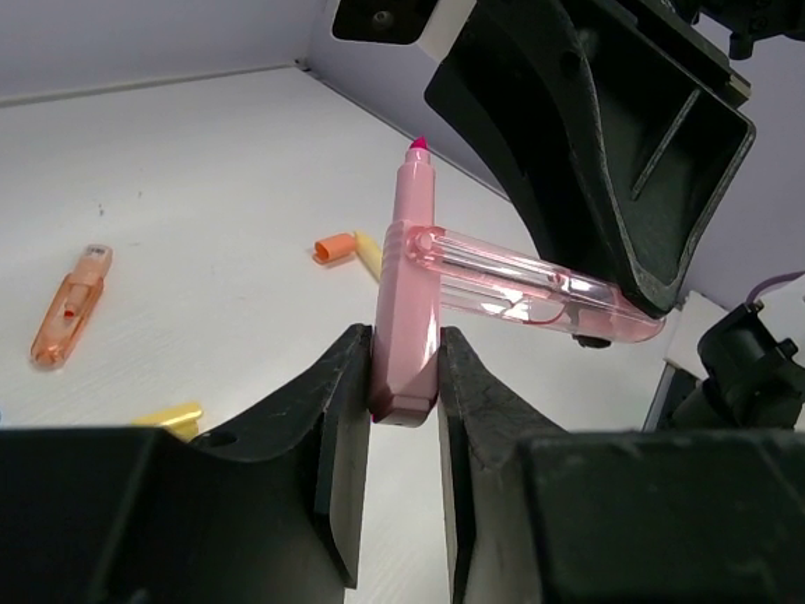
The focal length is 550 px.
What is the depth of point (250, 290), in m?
0.482
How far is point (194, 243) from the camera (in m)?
0.501
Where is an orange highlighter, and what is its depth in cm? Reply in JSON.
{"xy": [76, 299], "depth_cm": 40.2}
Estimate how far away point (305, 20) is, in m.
0.898
